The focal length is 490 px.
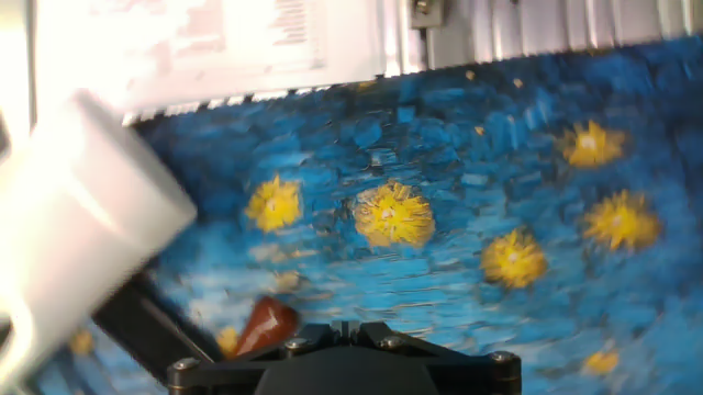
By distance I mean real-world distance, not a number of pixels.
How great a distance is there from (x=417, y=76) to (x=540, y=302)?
213 mm

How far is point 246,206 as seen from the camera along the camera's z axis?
42.6 centimetres

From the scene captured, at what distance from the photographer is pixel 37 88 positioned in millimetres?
442

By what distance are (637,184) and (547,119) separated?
3.50 inches

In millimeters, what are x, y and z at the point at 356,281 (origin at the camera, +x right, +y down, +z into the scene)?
(1, 75, 419)

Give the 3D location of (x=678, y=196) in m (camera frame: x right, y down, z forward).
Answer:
(0.260, 0.003, 0.400)

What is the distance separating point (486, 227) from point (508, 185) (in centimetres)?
3.9

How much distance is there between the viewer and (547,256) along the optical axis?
0.41 metres

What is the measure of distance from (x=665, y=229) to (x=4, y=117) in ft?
1.88

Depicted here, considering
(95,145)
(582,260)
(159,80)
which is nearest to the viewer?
(95,145)

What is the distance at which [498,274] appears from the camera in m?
0.41

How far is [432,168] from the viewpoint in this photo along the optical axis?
1.365 ft

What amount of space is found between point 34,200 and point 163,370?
176 millimetres

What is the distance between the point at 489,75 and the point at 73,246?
34.2 cm

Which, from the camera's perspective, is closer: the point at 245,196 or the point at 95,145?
the point at 95,145

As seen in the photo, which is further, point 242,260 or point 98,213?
point 242,260

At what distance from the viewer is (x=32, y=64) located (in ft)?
1.45

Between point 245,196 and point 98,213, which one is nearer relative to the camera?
point 98,213

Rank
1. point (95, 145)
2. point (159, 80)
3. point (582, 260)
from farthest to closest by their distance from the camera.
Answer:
point (159, 80) > point (582, 260) > point (95, 145)

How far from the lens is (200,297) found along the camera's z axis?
42.9cm

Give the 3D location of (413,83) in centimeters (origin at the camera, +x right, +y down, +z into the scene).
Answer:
(5.0, -9.2, 41.8)

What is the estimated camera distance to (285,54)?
16.77 inches

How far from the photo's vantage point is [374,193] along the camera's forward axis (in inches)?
16.51
